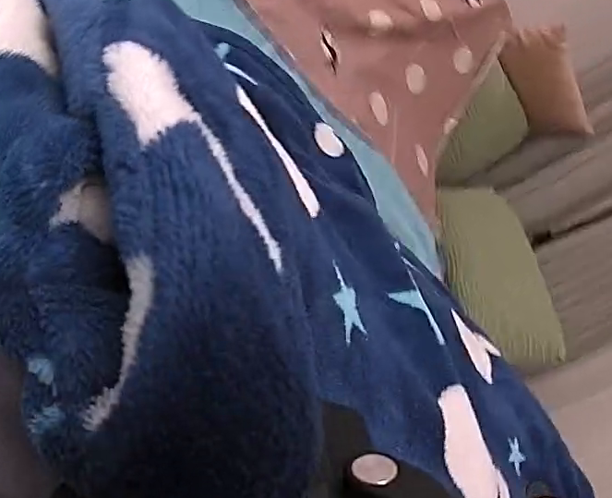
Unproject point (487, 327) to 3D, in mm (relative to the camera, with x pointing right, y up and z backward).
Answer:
(413, -179, -1247)

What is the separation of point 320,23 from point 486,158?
839 mm

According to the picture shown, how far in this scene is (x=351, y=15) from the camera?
102.2 centimetres

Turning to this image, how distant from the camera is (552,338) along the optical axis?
50.20 inches

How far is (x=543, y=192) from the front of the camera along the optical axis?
161.3 cm

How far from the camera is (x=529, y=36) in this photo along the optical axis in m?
1.398

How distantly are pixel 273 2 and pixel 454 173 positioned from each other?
93.4 centimetres

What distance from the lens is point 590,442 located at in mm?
1228

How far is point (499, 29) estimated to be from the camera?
1369 mm

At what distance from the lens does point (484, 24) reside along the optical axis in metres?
1.325

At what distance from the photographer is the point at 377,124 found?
108.3 centimetres

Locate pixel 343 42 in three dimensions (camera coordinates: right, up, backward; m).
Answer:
(0.074, 0.381, -1.014)

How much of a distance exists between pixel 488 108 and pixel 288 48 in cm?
83.8

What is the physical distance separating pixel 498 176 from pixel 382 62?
29.60 inches

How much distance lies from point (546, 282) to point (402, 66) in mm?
728

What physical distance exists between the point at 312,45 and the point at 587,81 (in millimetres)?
1200

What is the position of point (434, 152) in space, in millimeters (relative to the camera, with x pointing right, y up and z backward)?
(305, 223, -1320)

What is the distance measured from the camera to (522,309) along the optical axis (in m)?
1.299
